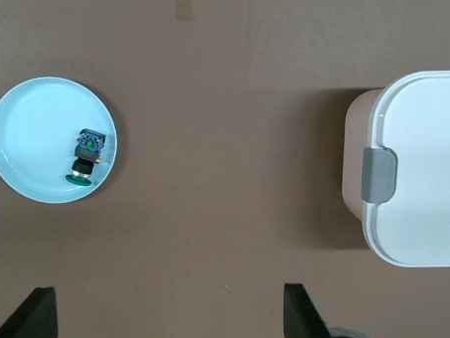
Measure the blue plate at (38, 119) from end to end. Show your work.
Real span ~ 18.5 cm
Edge pixels: (6, 94), (98, 186)
Span in pixels = sqrt((98 - 6)**2 + (186 - 94)**2) = 130 px
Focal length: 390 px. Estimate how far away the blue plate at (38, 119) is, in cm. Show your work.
Distance = focal length * real span / span in pixels = 390 * 18.5 / 130 = 55.5 cm
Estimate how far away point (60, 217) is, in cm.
59.3
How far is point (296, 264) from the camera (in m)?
0.622
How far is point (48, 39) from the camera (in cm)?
55.1
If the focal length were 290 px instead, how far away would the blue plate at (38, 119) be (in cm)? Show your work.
Distance = focal length * real span / span in pixels = 290 * 18.5 / 130 = 41.3 cm
